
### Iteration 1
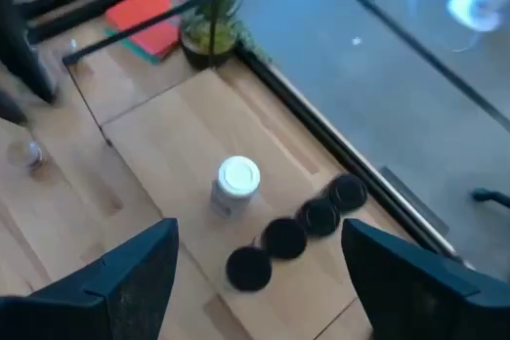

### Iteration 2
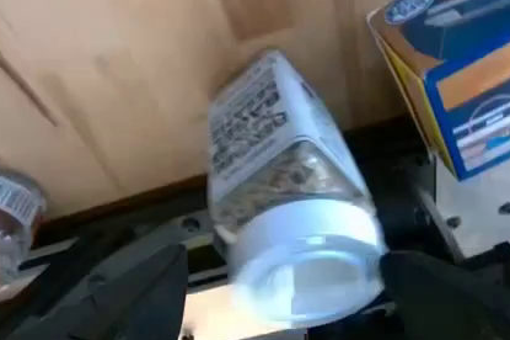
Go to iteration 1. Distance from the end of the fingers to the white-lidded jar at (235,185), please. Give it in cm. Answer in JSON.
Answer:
{"value_cm": 22.3}
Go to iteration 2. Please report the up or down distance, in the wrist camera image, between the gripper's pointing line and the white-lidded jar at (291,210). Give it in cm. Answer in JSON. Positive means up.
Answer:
{"up_cm": 1.3}
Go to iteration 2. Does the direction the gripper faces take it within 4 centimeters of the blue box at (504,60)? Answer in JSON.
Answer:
{"value": false}
